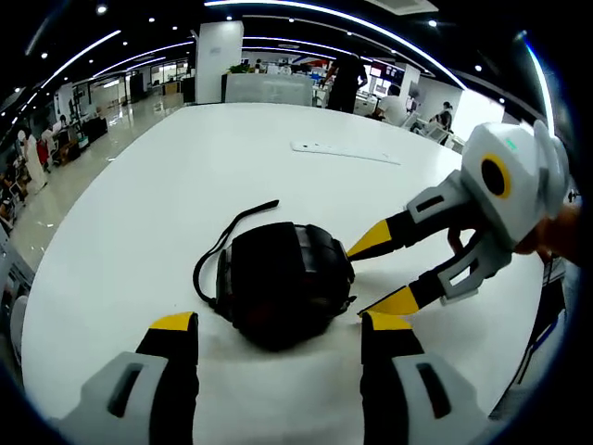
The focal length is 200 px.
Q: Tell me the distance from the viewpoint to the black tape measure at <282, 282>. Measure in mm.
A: roughly 94 millimeters
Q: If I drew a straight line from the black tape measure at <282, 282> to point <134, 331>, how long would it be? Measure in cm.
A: roughly 15 centimeters
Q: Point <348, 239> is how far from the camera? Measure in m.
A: roughly 0.23 meters
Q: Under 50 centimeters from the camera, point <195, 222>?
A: yes
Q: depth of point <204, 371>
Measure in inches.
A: roughly 4 inches
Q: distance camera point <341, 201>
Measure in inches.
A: roughly 11 inches
